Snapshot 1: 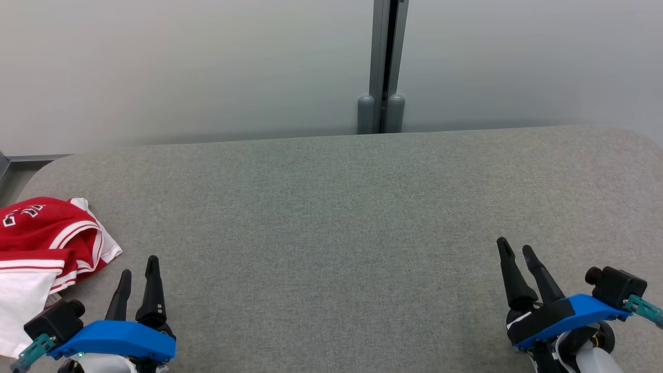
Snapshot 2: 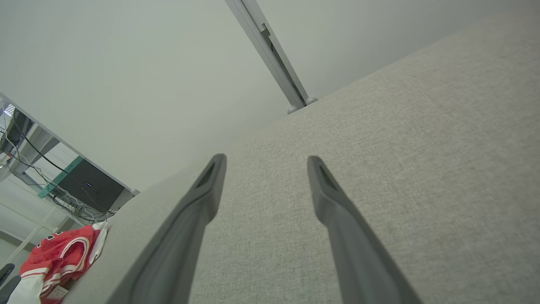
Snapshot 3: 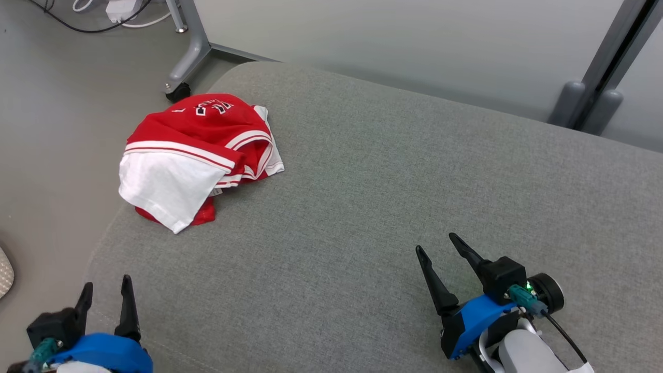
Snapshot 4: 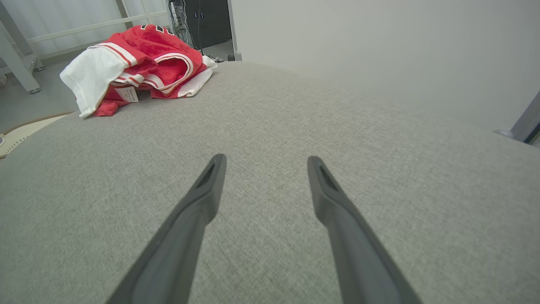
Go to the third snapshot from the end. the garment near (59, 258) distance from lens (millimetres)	400
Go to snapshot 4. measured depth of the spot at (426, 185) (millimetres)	172
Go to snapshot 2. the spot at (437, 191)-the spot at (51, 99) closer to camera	spot at (437, 191)
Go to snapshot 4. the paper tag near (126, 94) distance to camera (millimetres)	319
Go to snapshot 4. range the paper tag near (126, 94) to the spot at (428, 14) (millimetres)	611
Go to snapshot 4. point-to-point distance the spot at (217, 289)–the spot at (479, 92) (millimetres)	602
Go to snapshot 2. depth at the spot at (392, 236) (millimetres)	153
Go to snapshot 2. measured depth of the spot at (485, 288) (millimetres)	109
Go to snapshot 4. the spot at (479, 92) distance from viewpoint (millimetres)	422
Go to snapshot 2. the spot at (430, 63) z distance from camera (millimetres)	277
